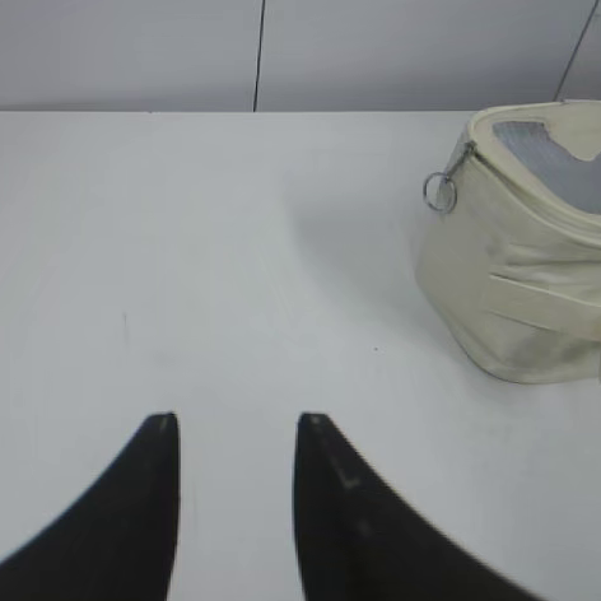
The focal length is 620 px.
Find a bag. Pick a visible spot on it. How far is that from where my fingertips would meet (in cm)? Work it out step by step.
Where the fingertips would meet: at (237, 469), depth ≈ 12.0 cm
Bag: at (530, 255), depth ≈ 38.0 cm
Forward = object depth - fingertip depth = 38.0 - 12.0 = 26.0 cm
Right of the fingertips ≈ 18.2 cm
Down from the fingertips ≈ -5.3 cm
Total distance = √(forward² + right² + down²) = √(26.0² + 18.2² + (-5.3)²) = 32.2 cm
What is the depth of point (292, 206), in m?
0.587
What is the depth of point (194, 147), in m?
0.654
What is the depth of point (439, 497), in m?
0.383
